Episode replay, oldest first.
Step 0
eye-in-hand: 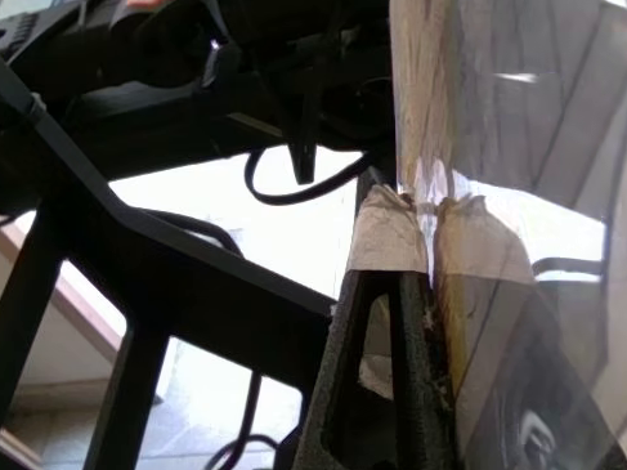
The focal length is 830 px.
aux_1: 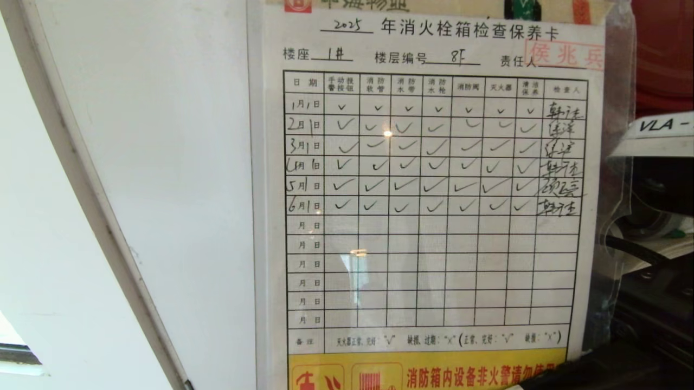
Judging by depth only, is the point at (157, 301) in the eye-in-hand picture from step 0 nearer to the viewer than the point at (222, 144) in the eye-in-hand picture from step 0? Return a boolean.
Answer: true
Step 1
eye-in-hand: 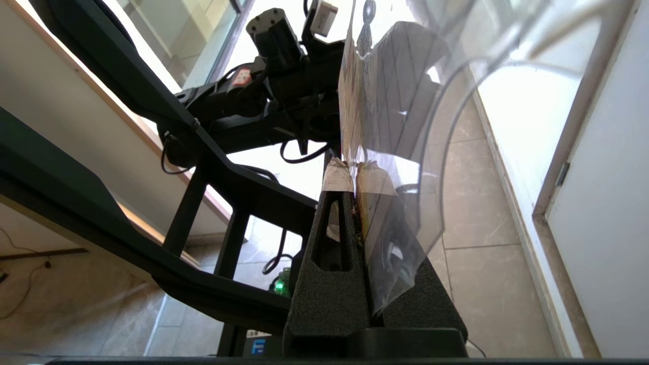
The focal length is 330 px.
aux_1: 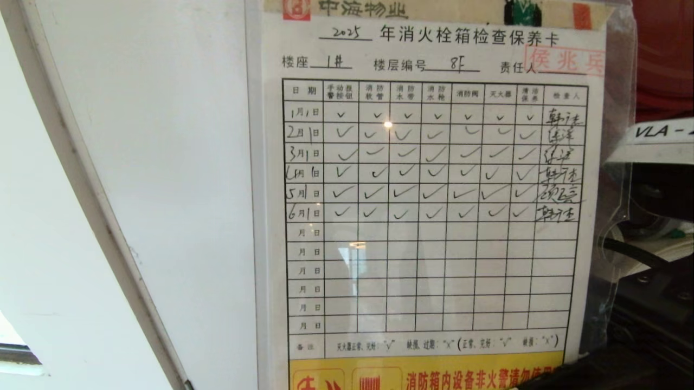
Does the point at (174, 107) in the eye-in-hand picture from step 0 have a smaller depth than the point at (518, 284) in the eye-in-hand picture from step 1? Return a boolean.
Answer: true
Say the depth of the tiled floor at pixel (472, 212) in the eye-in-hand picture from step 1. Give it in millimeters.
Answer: about 1490 millimetres
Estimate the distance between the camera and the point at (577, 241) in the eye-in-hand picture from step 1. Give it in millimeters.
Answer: about 872 millimetres
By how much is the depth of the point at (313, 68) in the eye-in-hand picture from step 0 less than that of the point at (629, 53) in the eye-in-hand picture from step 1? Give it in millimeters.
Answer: 127 millimetres
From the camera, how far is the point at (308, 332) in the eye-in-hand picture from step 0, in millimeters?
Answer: about 235 millimetres
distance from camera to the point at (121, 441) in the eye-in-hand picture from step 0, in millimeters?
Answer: about 237 millimetres
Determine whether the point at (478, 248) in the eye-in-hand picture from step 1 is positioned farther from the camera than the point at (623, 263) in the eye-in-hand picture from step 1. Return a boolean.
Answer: true
